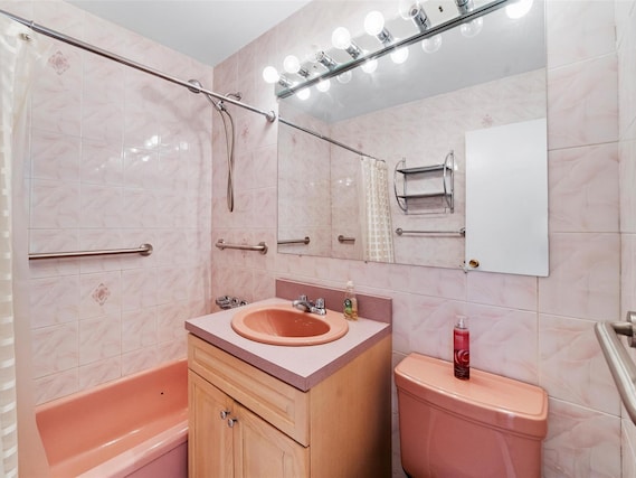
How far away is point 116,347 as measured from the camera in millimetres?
1507

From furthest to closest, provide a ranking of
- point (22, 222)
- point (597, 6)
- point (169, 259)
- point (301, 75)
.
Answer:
point (169, 259)
point (301, 75)
point (22, 222)
point (597, 6)

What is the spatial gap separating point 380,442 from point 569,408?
577 mm

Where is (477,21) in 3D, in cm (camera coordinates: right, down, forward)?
(52, -71, 94)

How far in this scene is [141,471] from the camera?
1.08m

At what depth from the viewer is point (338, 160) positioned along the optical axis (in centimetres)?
130

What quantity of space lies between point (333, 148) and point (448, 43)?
1.84 ft

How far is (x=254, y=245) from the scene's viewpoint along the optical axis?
1.59 m

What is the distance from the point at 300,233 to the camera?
4.67ft

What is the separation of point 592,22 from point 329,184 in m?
0.93

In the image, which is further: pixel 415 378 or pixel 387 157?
pixel 387 157

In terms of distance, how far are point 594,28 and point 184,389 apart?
2.30m

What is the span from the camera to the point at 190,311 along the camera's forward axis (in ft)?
5.93

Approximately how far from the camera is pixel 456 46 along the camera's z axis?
0.99 m

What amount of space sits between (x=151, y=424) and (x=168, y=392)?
0.17m

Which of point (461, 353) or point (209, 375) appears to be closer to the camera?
point (461, 353)

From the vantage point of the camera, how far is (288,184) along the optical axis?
1477mm

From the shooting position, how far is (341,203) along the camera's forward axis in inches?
50.7

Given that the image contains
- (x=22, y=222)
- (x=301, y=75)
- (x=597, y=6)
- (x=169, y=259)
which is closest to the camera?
(x=597, y=6)

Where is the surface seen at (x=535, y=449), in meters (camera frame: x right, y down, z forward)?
(0.51, 0.49, 0.67)

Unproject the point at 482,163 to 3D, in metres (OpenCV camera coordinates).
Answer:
(0.52, -0.24, 0.91)

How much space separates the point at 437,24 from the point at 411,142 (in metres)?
0.41

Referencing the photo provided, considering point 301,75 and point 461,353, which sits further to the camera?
point 301,75
